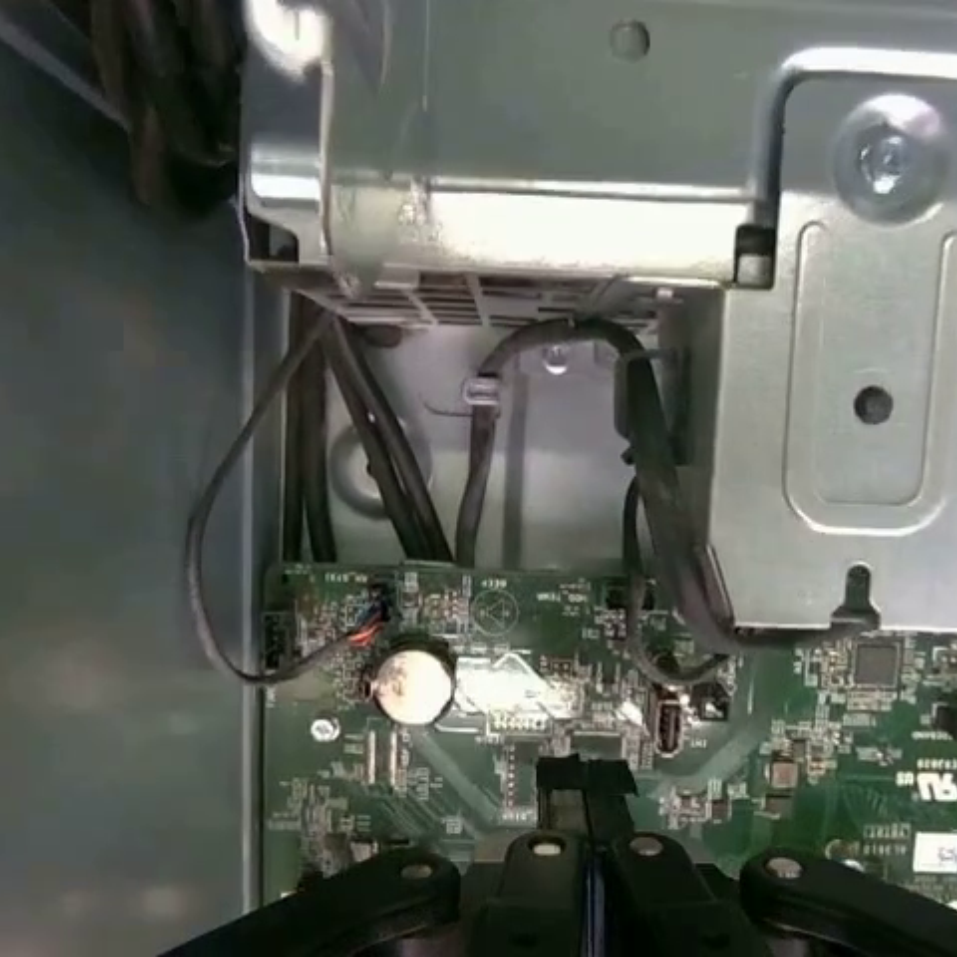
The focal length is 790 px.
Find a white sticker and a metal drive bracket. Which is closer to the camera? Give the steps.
White sticker: at (940, 848), depth ≈ 22.0 cm
Metal drive bracket: at (854, 413), depth ≈ 12.3 cm
Depths: 12.3 < 22.0
Answer: metal drive bracket
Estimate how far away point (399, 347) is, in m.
0.22
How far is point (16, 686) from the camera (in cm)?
10.9
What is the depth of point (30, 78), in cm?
10.7
